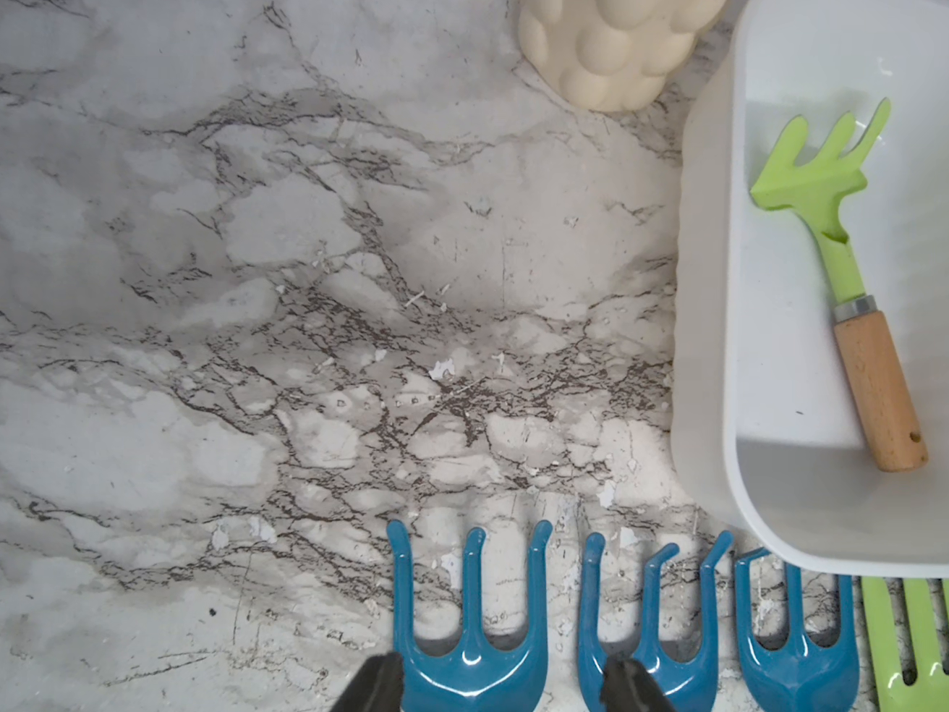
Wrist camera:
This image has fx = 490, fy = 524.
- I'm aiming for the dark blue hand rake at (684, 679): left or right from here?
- Right.
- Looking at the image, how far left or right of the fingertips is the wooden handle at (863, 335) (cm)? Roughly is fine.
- 19 cm to the right.
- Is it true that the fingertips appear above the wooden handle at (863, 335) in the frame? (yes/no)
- No.
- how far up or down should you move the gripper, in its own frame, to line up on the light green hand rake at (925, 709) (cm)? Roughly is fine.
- 17 cm down.
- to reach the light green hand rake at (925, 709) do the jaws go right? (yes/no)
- Yes.
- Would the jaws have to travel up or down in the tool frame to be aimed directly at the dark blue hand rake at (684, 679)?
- Down.
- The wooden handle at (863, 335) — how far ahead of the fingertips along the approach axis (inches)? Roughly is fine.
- 7 in.
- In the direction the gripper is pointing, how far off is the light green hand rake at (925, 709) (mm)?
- 104 mm.
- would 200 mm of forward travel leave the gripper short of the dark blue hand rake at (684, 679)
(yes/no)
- No.
